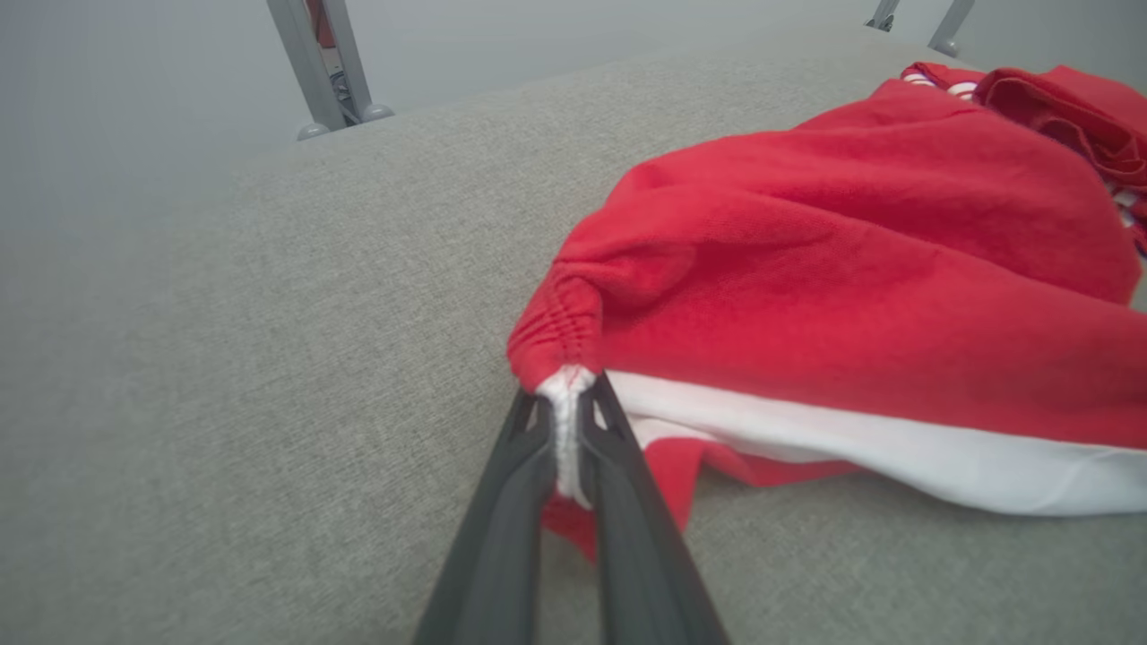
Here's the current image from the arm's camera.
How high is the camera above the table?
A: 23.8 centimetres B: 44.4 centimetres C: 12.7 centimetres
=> C
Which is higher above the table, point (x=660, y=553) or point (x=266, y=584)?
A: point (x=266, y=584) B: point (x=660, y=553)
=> B
